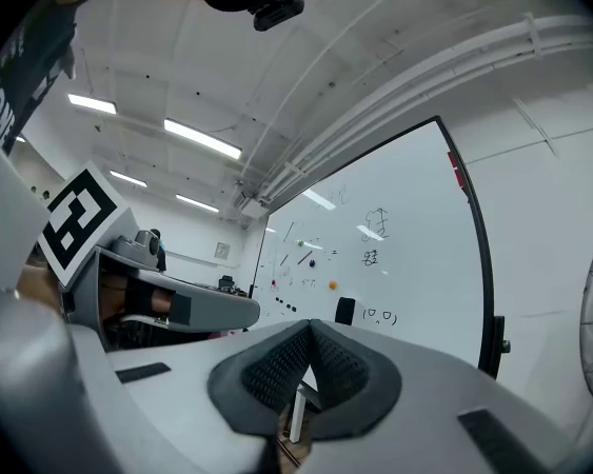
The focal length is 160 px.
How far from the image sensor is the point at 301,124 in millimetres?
2313

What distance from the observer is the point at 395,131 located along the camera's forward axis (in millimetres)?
1343

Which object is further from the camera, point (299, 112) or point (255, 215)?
point (255, 215)

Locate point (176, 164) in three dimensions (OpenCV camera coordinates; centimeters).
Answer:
(-289.8, -173.0, 319.6)

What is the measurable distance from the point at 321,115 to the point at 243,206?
258.8 cm

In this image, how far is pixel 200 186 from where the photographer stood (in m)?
3.944

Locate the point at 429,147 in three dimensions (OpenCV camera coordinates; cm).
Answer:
(38.1, -26.6, 34.0)

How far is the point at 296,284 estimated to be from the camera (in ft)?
2.212

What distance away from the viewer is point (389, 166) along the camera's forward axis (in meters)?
0.450

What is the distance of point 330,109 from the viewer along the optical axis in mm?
1937

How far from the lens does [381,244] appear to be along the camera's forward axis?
0.401 meters

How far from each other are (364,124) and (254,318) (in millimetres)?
1817

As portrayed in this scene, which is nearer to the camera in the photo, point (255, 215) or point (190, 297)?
point (190, 297)

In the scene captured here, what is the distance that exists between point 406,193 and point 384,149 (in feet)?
0.739

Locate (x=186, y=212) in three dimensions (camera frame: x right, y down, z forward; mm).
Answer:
(-3554, -812, 4650)

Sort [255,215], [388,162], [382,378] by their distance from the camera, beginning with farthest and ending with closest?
[255,215], [388,162], [382,378]

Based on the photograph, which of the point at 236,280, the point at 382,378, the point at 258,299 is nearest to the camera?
the point at 382,378

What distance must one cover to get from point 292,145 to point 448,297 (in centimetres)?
273.4

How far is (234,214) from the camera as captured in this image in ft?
16.126

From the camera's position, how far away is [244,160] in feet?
10.161

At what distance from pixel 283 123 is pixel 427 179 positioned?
2680mm

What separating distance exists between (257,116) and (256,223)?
327.9cm

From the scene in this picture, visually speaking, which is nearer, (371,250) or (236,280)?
(371,250)
